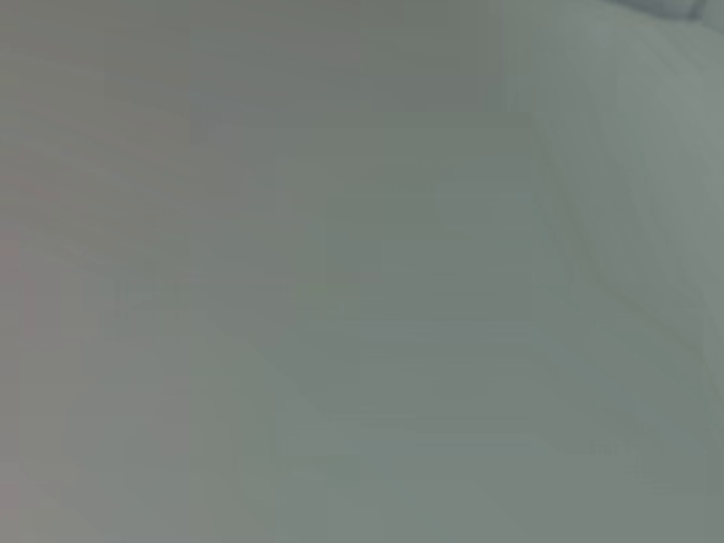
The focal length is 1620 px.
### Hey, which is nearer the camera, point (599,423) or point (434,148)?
point (599,423)

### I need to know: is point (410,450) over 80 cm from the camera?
no

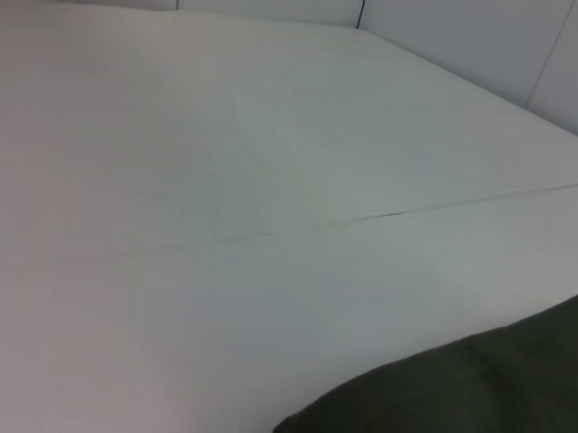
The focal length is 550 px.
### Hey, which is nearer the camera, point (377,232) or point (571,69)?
point (377,232)

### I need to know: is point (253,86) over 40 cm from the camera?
yes

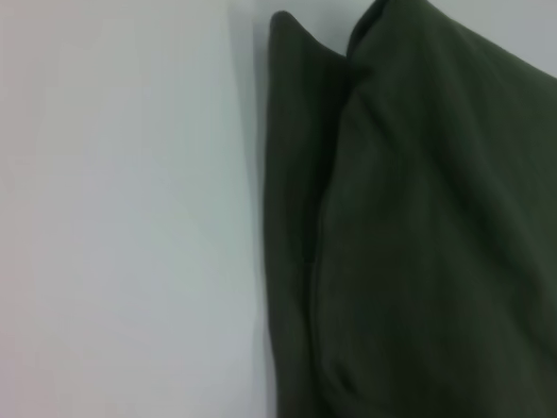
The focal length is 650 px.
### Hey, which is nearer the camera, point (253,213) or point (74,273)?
point (74,273)

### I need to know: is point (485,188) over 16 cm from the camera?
yes

